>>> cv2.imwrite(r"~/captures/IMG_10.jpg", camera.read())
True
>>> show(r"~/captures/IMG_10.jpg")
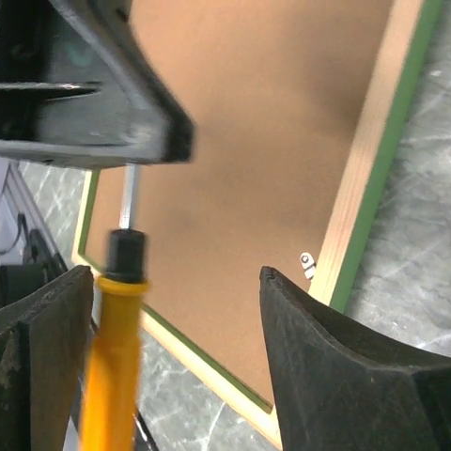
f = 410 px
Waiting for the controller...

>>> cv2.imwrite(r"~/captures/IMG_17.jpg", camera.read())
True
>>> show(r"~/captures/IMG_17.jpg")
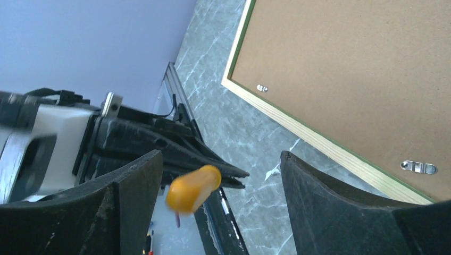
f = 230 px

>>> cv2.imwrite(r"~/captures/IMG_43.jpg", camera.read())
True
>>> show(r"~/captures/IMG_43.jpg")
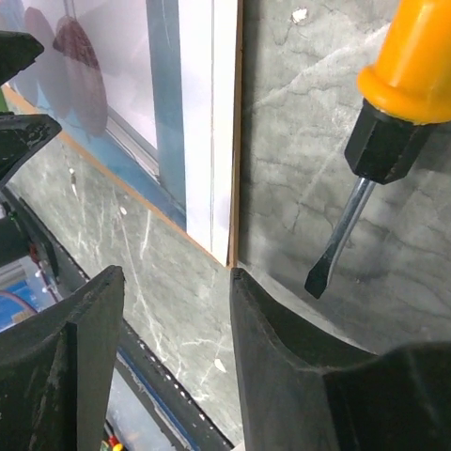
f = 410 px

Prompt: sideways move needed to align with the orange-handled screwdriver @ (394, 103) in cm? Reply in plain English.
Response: Close to 4.1 cm right.

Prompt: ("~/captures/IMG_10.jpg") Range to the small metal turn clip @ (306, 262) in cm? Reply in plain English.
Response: Close to 25.3 cm.

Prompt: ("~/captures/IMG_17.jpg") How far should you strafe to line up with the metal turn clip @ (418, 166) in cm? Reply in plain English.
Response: 15.5 cm right to line up with the metal turn clip @ (418, 166).

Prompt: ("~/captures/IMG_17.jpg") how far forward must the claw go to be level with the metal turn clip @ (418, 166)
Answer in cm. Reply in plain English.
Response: 1.0 cm along the approach axis.

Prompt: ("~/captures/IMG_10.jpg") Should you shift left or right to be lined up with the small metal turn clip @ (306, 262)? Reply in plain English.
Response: I'd say right.

